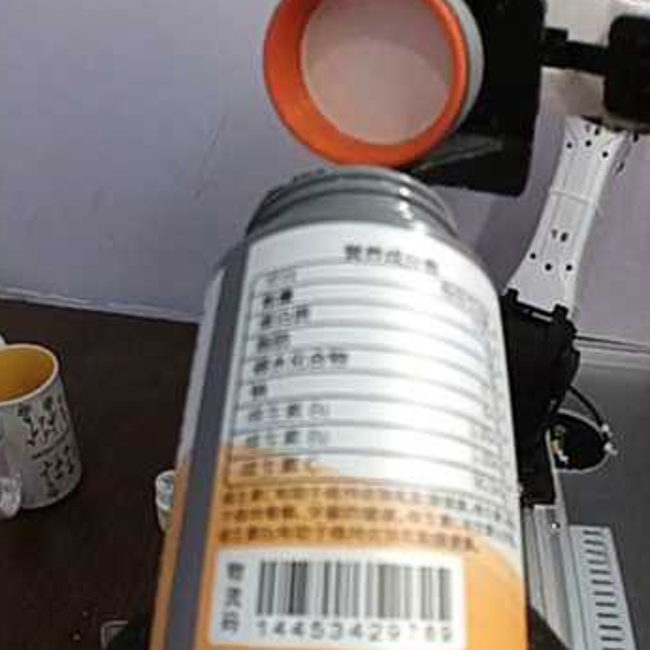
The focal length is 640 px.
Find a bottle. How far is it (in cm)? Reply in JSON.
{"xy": [340, 607], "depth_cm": 6.0}
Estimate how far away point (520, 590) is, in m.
0.07
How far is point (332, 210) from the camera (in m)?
0.09
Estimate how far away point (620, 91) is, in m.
0.18
